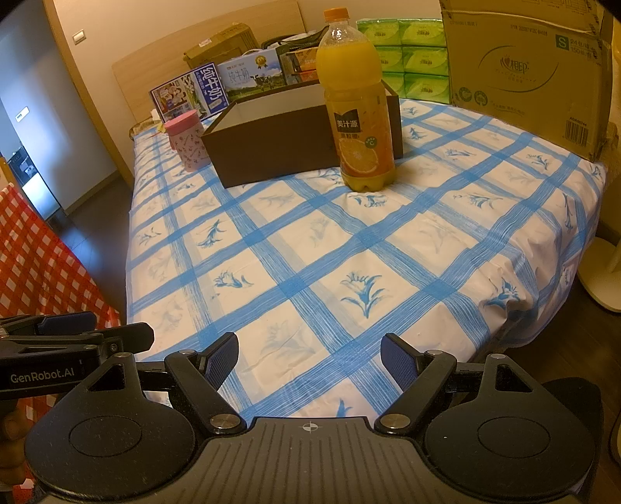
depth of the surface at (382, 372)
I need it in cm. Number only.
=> 23.7
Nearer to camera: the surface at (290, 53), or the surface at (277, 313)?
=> surface at (277, 313)
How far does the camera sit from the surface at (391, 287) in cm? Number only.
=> 29.7
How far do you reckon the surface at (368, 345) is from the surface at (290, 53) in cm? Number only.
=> 103.8
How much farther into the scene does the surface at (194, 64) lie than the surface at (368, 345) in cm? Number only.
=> 105.0
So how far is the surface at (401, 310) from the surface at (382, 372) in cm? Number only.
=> 6.7
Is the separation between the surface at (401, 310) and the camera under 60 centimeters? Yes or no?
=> Yes
